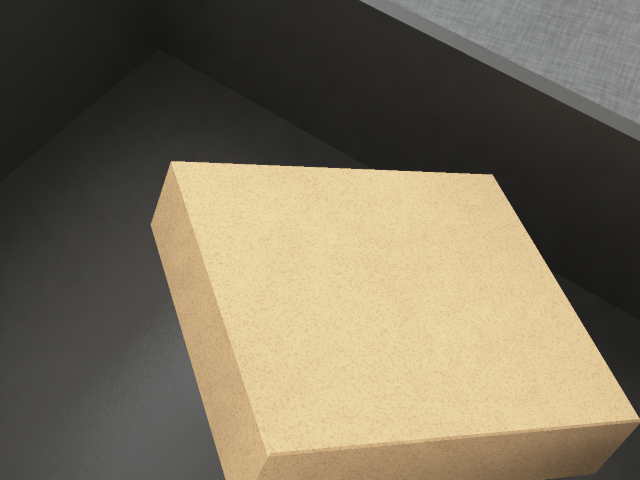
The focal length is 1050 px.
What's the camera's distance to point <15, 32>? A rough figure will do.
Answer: I'd say 0.54 metres.
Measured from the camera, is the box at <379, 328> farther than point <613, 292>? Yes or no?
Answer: no
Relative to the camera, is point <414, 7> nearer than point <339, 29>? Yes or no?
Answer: no
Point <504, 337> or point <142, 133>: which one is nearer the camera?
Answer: It's point <504, 337>.
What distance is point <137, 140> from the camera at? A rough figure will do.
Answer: Estimated at 0.61 metres.
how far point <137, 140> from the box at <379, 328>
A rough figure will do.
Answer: Around 0.27 metres.
